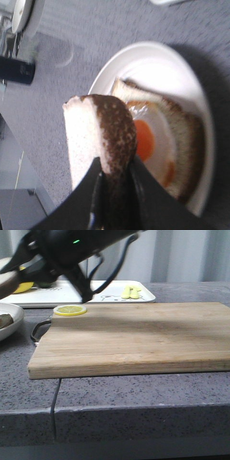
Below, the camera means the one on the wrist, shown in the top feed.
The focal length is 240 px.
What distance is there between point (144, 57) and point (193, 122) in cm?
9.5

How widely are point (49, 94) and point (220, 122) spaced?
42.6cm

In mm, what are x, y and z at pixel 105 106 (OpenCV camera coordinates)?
(-4, -4, 108)

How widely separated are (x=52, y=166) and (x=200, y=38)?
350 mm

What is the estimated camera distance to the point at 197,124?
17.9cm

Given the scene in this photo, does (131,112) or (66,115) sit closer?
(66,115)

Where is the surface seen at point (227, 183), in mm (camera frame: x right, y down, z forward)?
(80, 48, 169)

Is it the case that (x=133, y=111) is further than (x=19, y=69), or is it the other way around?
(x=19, y=69)

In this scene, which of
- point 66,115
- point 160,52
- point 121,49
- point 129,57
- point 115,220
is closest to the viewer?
point 115,220

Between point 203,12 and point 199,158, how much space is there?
0.429ft

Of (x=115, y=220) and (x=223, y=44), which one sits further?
(x=223, y=44)

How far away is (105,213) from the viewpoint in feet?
0.314

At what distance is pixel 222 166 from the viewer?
17.5 centimetres

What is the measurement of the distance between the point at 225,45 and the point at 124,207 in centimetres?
15.4

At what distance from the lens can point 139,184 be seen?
0.281ft

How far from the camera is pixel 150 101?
219 mm

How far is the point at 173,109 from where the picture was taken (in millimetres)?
199

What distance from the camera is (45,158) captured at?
0.492m

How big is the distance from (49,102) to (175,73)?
381 millimetres

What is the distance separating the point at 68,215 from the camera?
0.225 feet

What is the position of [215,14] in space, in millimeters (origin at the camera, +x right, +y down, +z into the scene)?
(85, -85, 200)

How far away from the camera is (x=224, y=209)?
0.168m

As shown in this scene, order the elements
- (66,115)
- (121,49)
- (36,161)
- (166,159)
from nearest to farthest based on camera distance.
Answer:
(66,115)
(166,159)
(121,49)
(36,161)
